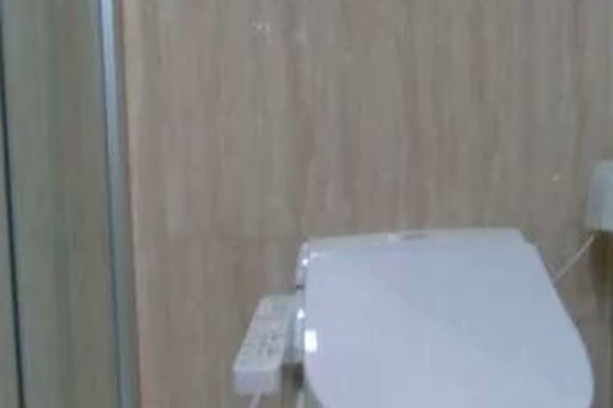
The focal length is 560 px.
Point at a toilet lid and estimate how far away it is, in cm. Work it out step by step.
Location: (448, 367)
Opposite edges: (306, 374), (588, 363)
Apparent size = sqrt((588 - 306)**2 + (374 - 363)**2) = 282 px
Physical size ~ 35.1 cm
Distance = focal length * physical size / apparent size = 560 * 35.1 / 282 = 69.7 cm
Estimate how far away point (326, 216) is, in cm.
126.5
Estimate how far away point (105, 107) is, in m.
1.210
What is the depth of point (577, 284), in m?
1.306
